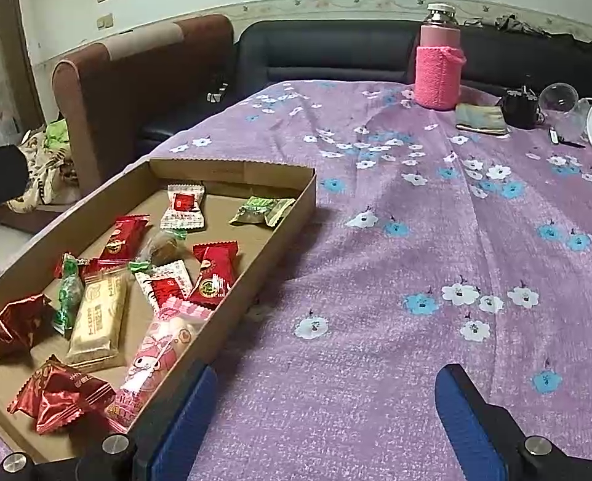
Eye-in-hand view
the spot at pixel 83,442 range from camera: 17.2cm.
distance from the spot at pixel 159,446 to the spot at pixel 210,132: 51.8cm.
pixel of the purple floral tablecloth: 516,274
pink-sleeved bottle position in the image: 437,67
